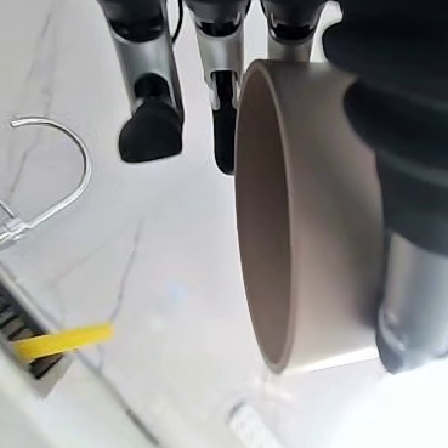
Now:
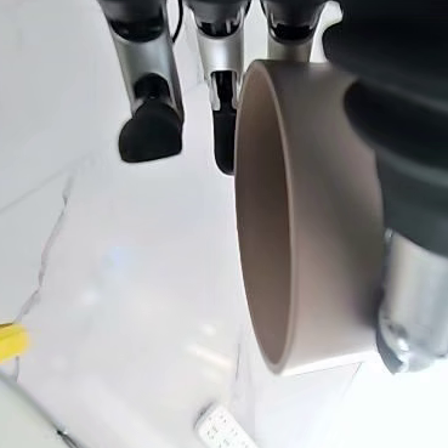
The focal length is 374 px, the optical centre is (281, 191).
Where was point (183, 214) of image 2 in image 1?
[220, 253]
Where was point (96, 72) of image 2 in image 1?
hidden
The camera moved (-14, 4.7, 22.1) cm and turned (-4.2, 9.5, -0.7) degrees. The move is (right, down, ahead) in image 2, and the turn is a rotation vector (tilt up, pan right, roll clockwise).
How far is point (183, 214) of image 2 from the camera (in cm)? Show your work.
In image 1: (220, 253)
Lens distortion: small
Without the rotation = (220, 253) rotated by (4.2, -9.5, 0.7) degrees = (154, 226)
Disparity in x = 154 - 183 = -29 px
Pixels from centre = 154 - 281 = -127 px
Depth = (focal length · move right - pixels from centre · move ahead) / disparity = (374 · (-14) - (-127) · 22.1) / (-29) = (-5236 - (-2806.7)) / (-29) = -2429.3 / (-29) = 83.8 cm
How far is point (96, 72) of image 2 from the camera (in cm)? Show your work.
In image 1: hidden, so can't triangulate
Depth ≈ 80.7 cm
